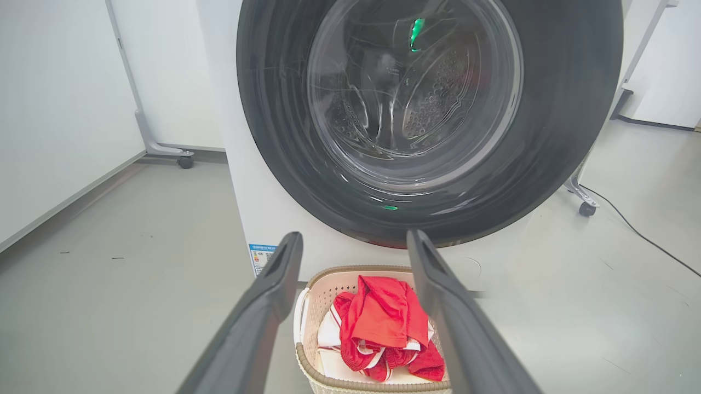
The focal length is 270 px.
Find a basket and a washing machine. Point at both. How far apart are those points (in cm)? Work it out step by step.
Basket: at (334, 280), depth ~ 48.9 cm
Washing machine: at (412, 108), depth ~ 43.3 cm
Gap in the image plane ~ 32.3 cm
Depth gap = 48.9 - 43.3 = 5.6 cm
Straight-line distance = sqrt(gap in the image plane**2 + depth gap**2) = sqrt(32.3**2 + 5.6**2) = 32.8 cm
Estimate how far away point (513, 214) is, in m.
0.36
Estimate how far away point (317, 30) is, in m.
0.35
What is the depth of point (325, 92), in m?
0.41
